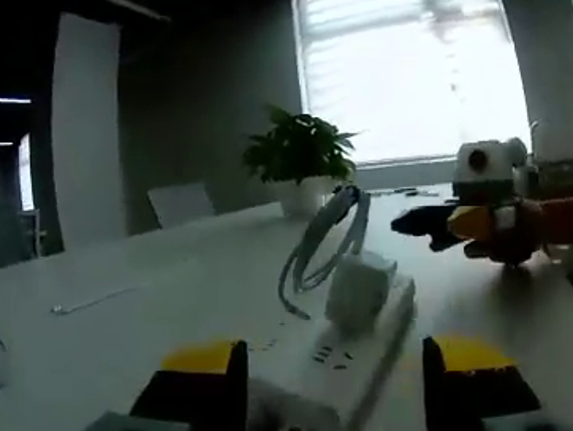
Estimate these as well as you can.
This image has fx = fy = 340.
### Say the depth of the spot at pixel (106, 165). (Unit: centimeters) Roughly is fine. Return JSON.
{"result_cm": 305}

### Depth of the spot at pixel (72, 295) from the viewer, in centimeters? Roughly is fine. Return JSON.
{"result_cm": 46}

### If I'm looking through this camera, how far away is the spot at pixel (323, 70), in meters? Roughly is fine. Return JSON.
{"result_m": 2.69}

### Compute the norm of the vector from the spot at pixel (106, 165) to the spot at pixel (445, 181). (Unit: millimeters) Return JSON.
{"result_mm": 3137}

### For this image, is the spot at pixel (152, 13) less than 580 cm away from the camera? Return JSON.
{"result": true}

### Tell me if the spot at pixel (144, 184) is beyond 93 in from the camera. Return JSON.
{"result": true}

